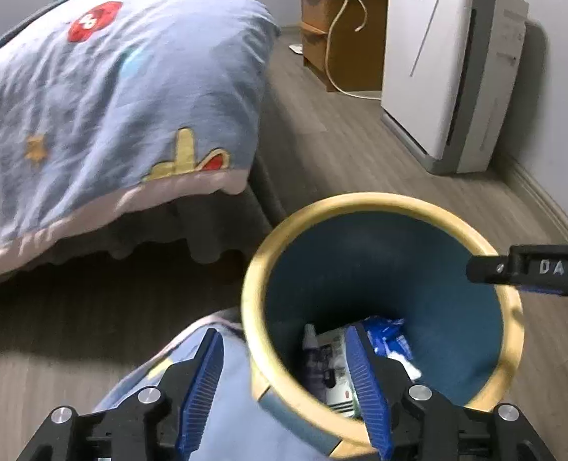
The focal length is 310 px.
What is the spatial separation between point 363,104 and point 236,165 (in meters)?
1.076

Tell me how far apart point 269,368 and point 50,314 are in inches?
24.36

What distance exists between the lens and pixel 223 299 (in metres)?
0.556

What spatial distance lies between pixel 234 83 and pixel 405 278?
1.027 ft

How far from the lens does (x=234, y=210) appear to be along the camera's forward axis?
0.439 m

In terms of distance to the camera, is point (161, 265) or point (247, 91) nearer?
point (247, 91)

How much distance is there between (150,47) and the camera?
235mm

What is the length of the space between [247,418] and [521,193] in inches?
37.08

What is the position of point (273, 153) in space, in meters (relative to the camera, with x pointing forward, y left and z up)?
(0.905, 0.032, 0.228)

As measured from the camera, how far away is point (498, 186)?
0.771 meters

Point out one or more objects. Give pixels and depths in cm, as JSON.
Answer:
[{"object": "blue cartoon quilt", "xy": [58, 126], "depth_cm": 27.7}, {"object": "white air purifier", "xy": [447, 71], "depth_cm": 61.1}, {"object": "wooden cabinet", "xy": [341, 41], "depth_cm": 107.6}]

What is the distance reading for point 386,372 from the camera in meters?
0.084

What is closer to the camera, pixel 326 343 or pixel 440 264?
pixel 440 264

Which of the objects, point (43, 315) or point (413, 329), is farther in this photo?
point (43, 315)

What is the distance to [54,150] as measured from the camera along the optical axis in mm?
287

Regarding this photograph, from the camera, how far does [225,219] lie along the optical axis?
1.458ft

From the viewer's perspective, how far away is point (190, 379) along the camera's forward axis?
0.080m

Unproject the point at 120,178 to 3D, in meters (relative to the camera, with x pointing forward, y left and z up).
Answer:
(0.260, 0.152, 0.051)
